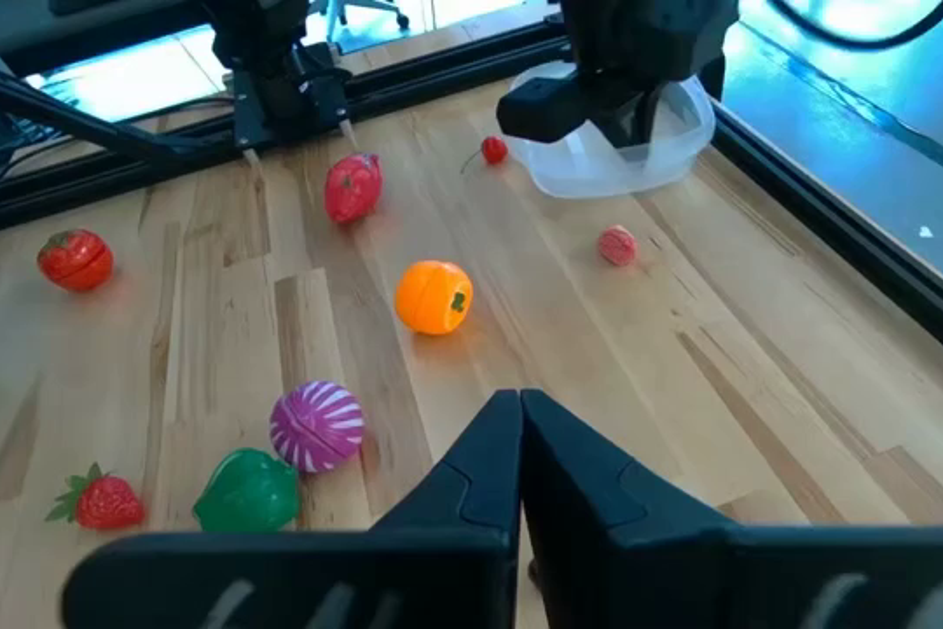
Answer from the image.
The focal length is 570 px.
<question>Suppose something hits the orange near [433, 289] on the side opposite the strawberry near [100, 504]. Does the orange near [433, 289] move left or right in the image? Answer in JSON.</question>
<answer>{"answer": "left"}</answer>
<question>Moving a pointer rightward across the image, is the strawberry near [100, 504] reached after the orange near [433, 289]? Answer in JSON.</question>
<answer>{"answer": "no"}</answer>
